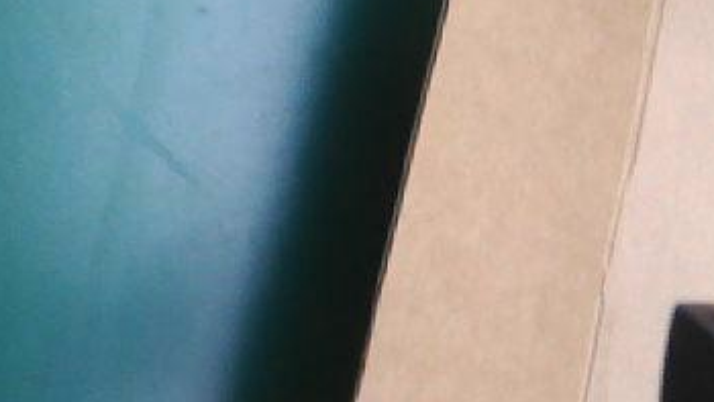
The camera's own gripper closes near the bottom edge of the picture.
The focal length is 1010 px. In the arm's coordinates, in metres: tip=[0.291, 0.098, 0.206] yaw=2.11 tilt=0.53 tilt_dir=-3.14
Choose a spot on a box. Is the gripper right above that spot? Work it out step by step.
Box: at (698, 92)
Going straight down, the gripper lands at: (158, 305)
Gap right in the picture ≈ 0.160 m
Gap up in the picture ≈ 0.053 m
Picture right, in the arm's axes = (cos(yaw), sin(yaw)) = (cos(2.11), sin(2.11)) = (-0.513, 0.858)
Picture up, in the arm's axes = (-sin(yaw), cos(yaw)) = (-0.858, -0.513)
Move = gap right × picture right + gap up × picture up = 0.160 × (-0.513, 0.858) + 0.053 × (-0.858, -0.513) = (-0.128, 0.110) m
New position = tip + move = (0.291, 0.098) + (-0.128, 0.110) = (0.163, 0.208) m
Length of the move = √((-0.128)² + 0.110²) = 0.169 m
Lined up (within 0.02 m)? 0.169 ≥ 0.02, so no
